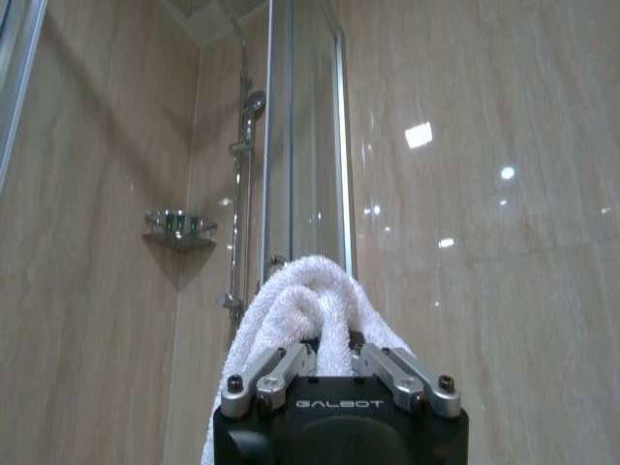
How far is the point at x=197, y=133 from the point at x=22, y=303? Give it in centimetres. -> 96
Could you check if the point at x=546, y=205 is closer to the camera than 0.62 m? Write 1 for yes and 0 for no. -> 0
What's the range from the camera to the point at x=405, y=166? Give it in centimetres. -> 111
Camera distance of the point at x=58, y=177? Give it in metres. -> 1.11
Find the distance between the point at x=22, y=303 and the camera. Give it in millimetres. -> 979
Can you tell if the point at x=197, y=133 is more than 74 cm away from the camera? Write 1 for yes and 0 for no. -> 1
